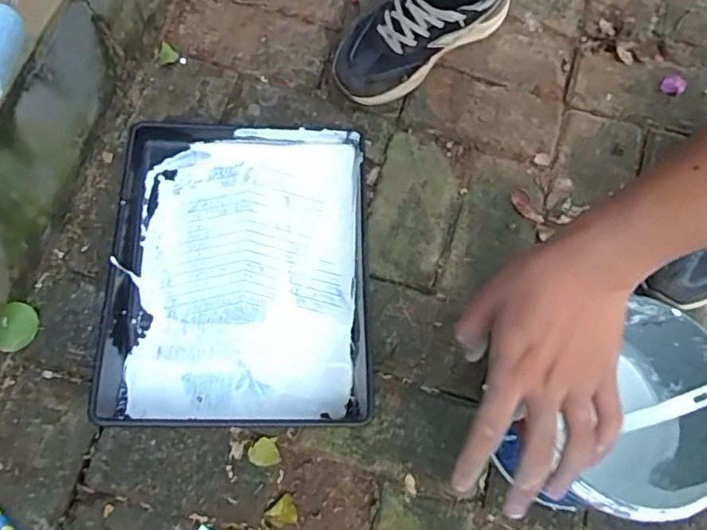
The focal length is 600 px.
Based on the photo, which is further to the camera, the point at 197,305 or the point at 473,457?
the point at 197,305

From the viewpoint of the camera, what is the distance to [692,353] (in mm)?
558

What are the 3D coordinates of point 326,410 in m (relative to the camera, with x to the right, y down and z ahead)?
(-0.030, 0.165, 0.687)

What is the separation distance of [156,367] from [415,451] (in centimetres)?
30.3

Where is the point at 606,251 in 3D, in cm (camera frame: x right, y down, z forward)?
(14.0, -0.7, 33.5)

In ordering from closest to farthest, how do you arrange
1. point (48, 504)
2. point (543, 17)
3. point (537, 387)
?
1. point (537, 387)
2. point (48, 504)
3. point (543, 17)

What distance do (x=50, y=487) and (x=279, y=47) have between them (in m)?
0.606

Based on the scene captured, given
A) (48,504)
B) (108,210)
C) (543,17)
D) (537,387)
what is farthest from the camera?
(543,17)

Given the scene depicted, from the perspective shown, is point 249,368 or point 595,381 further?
point 249,368

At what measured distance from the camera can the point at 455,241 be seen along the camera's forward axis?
2.471ft

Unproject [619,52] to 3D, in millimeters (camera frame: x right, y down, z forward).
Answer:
(371, -296, 842)

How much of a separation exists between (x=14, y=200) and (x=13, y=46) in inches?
9.61

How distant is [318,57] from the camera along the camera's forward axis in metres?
0.823

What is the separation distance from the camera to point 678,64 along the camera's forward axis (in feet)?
2.729

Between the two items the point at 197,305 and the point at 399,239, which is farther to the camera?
the point at 399,239

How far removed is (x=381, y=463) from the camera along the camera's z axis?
67.6cm

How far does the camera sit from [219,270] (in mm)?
700

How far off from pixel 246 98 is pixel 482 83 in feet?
1.050

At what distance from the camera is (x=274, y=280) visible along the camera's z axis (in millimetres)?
704

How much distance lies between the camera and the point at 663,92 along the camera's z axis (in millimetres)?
817

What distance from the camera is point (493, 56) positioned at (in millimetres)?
836

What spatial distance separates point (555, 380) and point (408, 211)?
43.2cm

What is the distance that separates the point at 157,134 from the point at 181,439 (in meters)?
0.359
